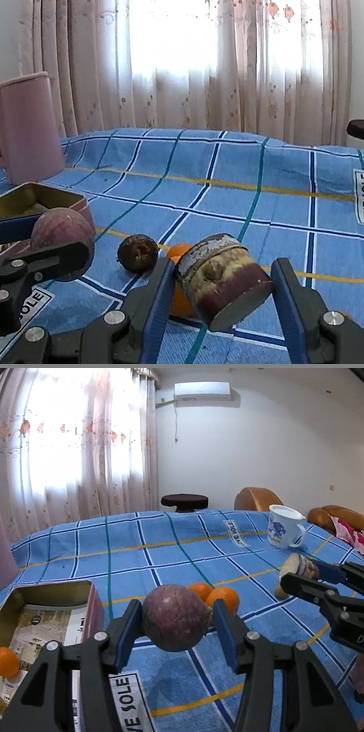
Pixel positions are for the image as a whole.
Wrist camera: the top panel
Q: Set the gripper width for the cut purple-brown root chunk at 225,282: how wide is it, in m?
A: ~0.031 meters.
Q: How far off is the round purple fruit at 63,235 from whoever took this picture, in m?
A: ~0.151 meters.
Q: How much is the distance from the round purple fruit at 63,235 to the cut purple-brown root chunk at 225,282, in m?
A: ~0.113 meters.
